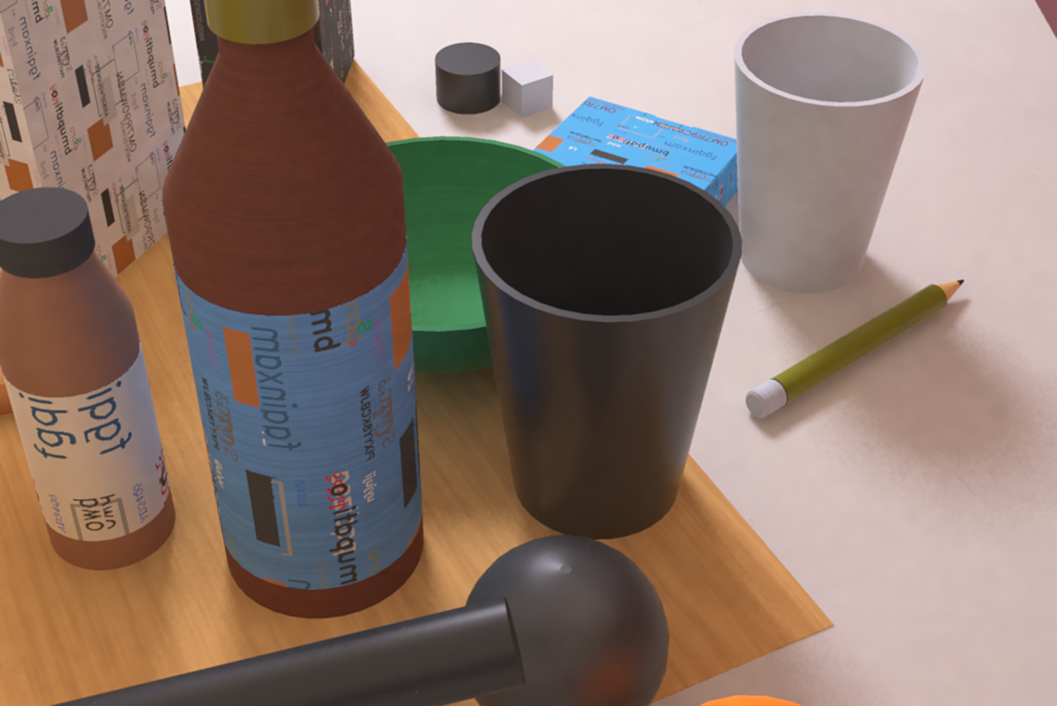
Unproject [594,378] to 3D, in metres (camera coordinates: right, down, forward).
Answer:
(0.021, 0.008, 0.488)

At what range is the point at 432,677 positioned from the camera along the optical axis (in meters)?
0.358

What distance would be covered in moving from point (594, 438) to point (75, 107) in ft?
0.845

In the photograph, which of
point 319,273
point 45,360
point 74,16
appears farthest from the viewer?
point 74,16

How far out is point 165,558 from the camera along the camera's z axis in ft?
1.780

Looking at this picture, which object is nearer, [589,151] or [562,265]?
[562,265]

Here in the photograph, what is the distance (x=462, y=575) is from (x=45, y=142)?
0.238 m

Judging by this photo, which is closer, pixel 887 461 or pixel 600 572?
pixel 600 572

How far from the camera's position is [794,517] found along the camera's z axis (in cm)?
55.9

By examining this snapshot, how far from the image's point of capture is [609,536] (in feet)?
1.802

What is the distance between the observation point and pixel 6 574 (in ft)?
1.761

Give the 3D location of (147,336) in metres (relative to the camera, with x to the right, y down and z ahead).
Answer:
(-0.158, -0.007, 0.637)

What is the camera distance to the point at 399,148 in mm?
662

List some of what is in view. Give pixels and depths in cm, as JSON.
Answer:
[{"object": "cube", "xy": [527, 88], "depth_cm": 76.2}, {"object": "ball", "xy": [579, 624], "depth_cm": 44.3}]

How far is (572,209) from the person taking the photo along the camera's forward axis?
0.542m

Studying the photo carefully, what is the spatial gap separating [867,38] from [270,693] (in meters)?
0.408

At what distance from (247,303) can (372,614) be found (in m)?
0.137

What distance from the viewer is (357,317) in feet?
1.470
